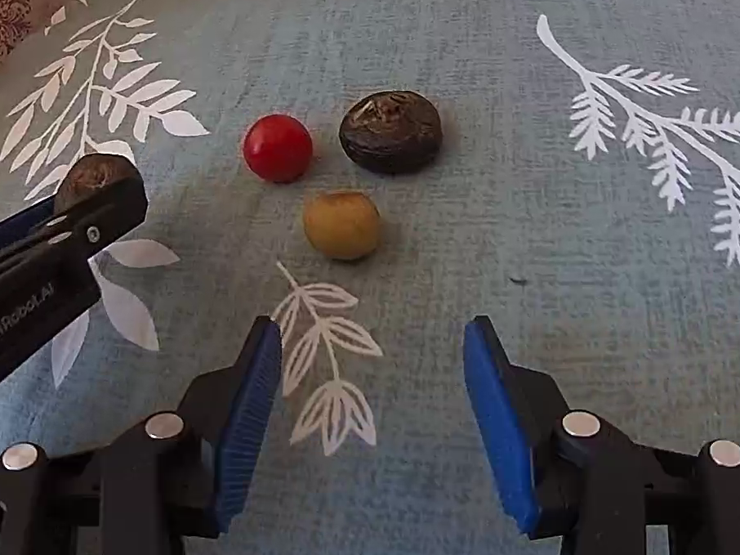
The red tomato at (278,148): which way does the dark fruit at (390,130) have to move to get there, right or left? left
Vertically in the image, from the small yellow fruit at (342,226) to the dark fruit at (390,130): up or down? up
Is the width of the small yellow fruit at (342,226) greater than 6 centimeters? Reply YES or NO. NO
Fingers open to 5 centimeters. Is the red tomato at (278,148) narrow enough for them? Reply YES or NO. YES
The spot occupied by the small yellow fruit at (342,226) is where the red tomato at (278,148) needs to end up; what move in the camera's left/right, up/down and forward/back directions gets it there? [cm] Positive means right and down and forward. (+2.8, +3.1, -3.2)
